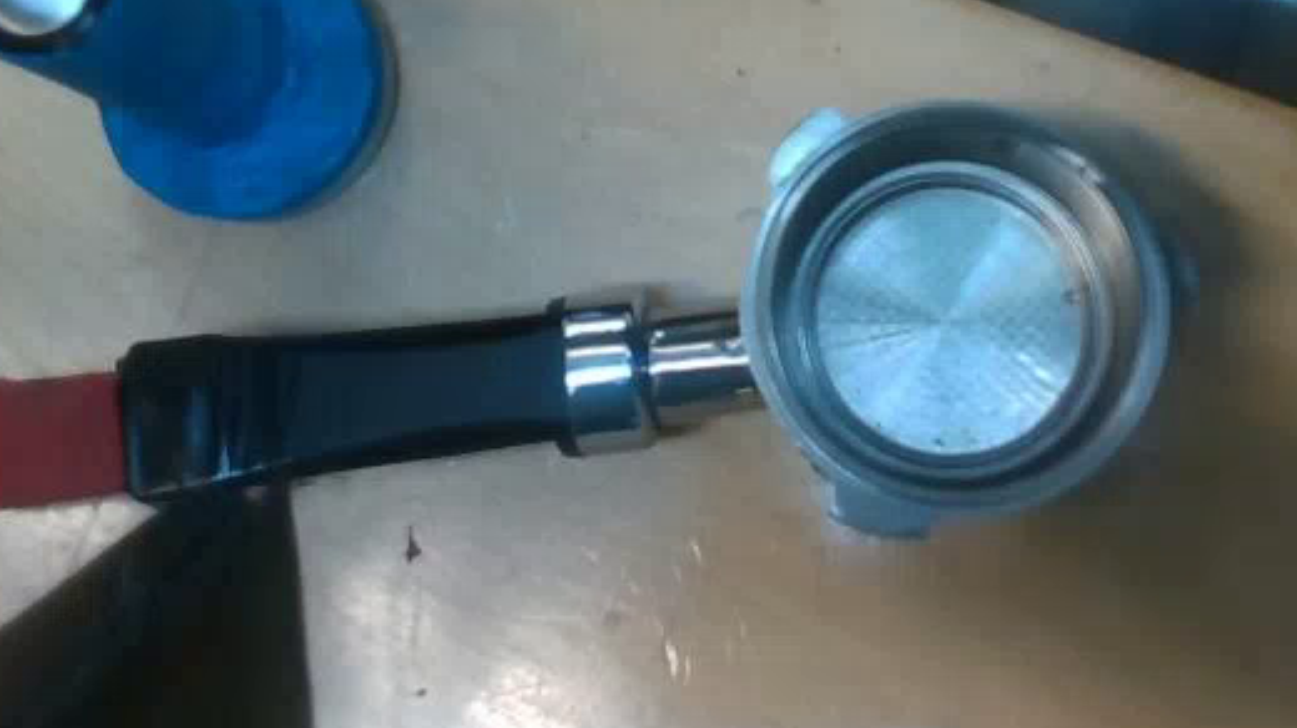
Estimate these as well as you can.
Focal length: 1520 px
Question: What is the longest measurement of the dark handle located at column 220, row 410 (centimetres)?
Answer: ~7.0 centimetres

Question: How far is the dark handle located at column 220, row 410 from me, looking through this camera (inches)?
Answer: ~9.4 inches

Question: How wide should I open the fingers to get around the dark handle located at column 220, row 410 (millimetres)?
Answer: ~21 millimetres

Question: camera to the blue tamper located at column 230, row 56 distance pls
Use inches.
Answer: ~9.5 inches

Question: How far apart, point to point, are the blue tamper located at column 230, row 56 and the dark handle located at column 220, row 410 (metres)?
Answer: ~0.056 metres

